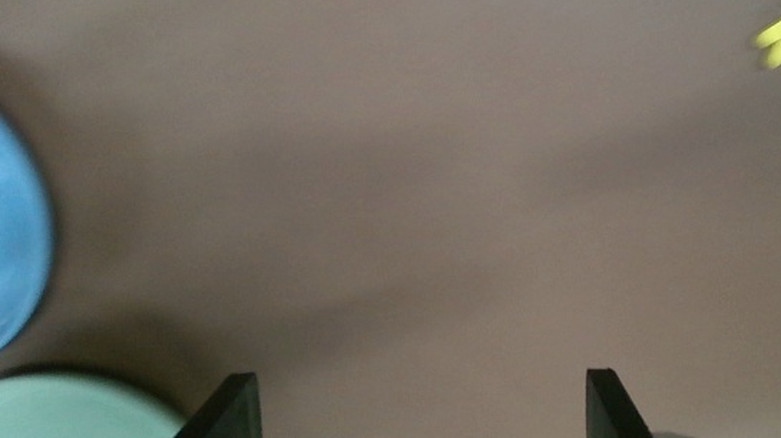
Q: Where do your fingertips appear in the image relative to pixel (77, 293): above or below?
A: In the image, the fingertips are below pixel (77, 293).
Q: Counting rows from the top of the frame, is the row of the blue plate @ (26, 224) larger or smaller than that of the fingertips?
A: The row number is smaller for the blue plate @ (26, 224).
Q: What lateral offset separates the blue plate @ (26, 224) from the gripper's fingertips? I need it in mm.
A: 236 millimetres to the left, approximately.
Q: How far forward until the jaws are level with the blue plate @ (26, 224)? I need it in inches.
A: 6.1 inches ahead.
